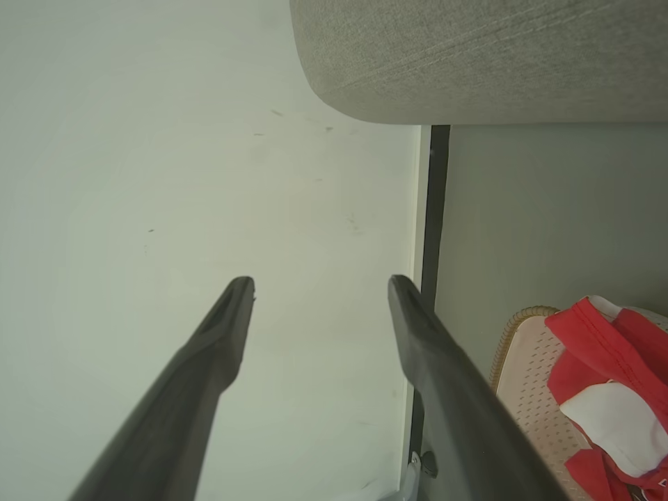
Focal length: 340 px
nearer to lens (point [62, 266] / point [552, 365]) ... point [552, 365]
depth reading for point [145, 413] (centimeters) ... 6.4
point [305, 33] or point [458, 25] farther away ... point [305, 33]
